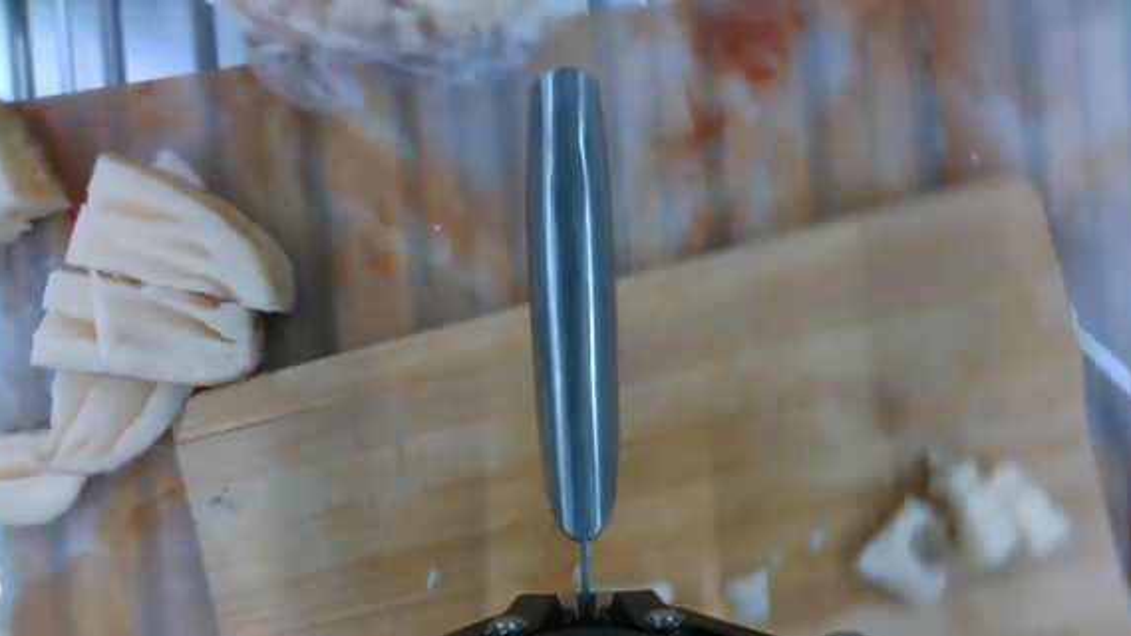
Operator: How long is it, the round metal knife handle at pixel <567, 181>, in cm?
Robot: Approximately 8.6 cm
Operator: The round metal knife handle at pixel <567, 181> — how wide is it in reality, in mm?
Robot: Approximately 15 mm
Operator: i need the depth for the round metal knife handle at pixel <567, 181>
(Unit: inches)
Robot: Approximately 6.3 in
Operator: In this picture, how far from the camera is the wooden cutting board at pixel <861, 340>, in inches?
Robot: Approximately 13.0 in
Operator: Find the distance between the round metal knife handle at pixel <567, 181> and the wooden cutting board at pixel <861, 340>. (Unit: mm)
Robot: Approximately 202 mm
